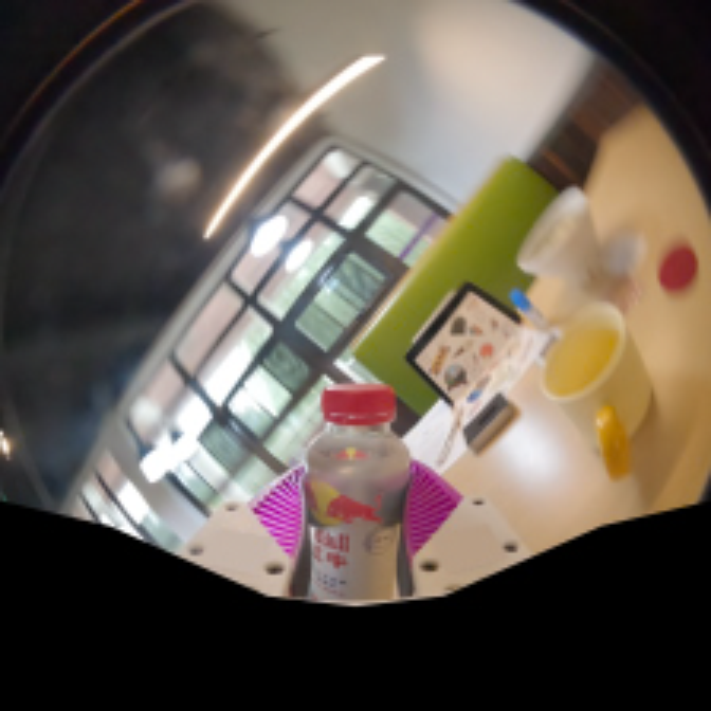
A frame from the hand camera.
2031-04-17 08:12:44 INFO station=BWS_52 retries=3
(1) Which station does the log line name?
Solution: BWS_52
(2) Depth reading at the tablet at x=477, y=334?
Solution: 0.57 m
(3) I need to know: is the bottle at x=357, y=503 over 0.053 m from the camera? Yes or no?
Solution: yes
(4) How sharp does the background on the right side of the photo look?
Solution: Soft and blurry
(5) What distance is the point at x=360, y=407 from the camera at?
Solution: 0.10 m
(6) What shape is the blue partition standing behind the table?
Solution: The partition is green, and roughly rectangular
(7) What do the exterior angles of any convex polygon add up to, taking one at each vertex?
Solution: They always add up to 360 degrees.
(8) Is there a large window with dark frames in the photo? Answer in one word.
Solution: Yes
